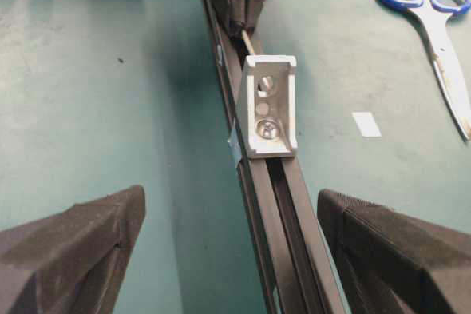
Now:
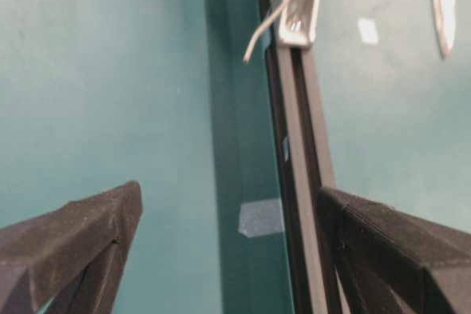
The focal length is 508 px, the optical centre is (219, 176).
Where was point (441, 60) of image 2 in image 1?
[463, 145]
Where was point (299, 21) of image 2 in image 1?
[274, 125]
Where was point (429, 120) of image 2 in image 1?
[464, 222]
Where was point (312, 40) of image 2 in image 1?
[294, 146]
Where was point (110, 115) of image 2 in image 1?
hidden
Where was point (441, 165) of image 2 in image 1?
out of view
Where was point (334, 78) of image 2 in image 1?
[333, 186]
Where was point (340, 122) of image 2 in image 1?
hidden
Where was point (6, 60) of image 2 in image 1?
out of view
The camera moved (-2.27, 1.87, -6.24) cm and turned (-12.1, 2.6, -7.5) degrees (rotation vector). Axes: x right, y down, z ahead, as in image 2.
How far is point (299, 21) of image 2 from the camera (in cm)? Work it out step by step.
In image 1: (274, 125)
Lens distortion: small
Corrected for the turn = (274, 125) rotated by (12.1, -2.6, 7.5) degrees = (266, 20)
Shift in x = 266 - 299 = -33 px
Pixels from centre = 266 - 219 = 47 px
Depth = (focal length * move right - pixels from centre * move ahead) / shift = (508 * (-2.27) - 47 * (-6.24)) / (-33) = (-1153.16 - (-293.28)) / (-33) = -859.88 / (-33) = 26.1 cm
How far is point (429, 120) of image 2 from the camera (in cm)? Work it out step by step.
In image 1: (464, 222)
Lens distortion: small
Corrected for the turn = (464, 222) rotated by (12.1, -2.6, 7.5) degrees = (435, 144)
Shift in y = 144 - 120 = 24 px
Pixels from centre = 144 - 176 = -32 px
Depth = (focal length * move down - pixels from centre * move ahead) / shift = (508 * 1.87 - (-32) * (-6.24)) / 24 = (949.96 - 199.68) / 24 = 750.28 / 24 = 31.3 cm
